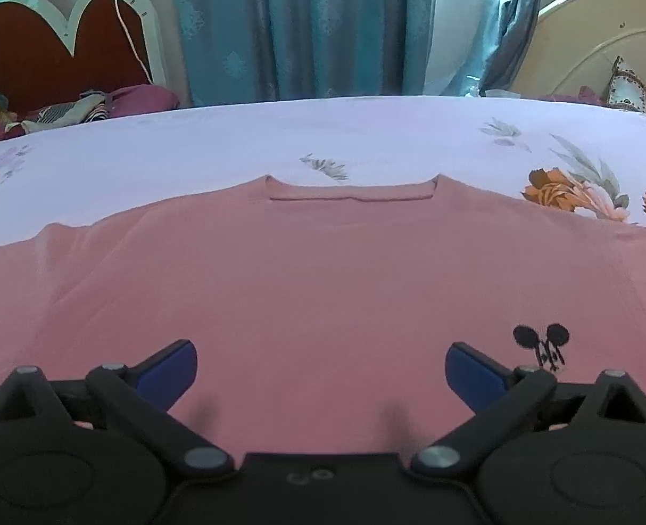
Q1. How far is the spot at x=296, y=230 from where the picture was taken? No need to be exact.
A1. ~0.32 m.

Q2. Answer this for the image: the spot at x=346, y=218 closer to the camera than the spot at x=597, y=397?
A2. No.

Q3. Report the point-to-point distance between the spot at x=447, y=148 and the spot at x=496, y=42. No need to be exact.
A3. ~0.97 m.

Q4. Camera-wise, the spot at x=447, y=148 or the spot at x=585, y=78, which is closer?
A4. The spot at x=447, y=148.

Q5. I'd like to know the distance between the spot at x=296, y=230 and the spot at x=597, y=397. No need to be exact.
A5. ~0.27 m.

